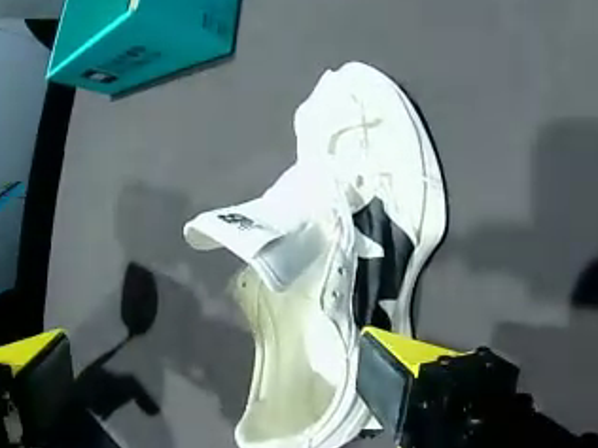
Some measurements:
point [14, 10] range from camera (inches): 24
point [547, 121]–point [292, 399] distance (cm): 25
